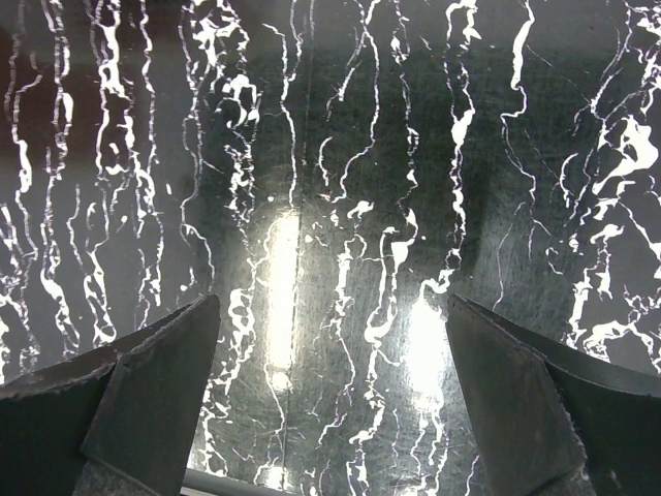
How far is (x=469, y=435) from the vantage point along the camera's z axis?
35.2cm

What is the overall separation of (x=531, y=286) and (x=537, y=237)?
0.131ft

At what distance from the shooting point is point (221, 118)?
1.175ft

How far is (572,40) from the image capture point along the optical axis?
29.1cm

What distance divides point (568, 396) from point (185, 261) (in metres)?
0.366

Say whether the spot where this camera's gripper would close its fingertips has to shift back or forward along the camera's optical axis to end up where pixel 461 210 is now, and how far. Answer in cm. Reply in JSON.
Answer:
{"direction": "forward", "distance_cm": 17.6}

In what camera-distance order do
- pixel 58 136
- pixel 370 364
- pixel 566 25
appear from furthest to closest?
pixel 58 136 → pixel 370 364 → pixel 566 25

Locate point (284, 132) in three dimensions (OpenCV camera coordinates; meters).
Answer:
(-0.043, -0.103, 0.348)

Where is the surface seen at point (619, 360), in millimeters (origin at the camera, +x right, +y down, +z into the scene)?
(225, 85, 316)

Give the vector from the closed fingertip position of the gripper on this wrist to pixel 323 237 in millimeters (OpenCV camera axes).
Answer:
(-8, -33, 204)

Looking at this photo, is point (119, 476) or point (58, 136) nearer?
point (119, 476)

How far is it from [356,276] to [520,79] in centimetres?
20.0

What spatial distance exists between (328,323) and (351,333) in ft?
0.072

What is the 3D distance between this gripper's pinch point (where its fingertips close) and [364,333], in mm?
218

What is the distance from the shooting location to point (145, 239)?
394 mm

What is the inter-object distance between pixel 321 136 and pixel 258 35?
0.102 meters

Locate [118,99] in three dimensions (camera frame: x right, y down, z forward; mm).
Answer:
(-204, -144, 378)

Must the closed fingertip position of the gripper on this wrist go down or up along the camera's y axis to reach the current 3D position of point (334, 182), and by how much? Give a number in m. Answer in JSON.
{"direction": "up", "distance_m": 0.079}

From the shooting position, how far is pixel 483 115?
1.021 ft

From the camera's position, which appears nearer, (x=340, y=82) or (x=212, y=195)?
(x=340, y=82)

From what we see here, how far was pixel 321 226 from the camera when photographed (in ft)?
1.157

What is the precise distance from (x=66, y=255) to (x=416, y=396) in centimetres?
37.8

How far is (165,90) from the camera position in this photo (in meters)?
0.366

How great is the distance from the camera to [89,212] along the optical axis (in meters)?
0.403

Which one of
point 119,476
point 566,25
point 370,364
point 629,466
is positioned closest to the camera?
point 629,466

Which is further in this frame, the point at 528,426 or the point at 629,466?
the point at 528,426

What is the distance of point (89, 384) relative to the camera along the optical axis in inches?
2.89
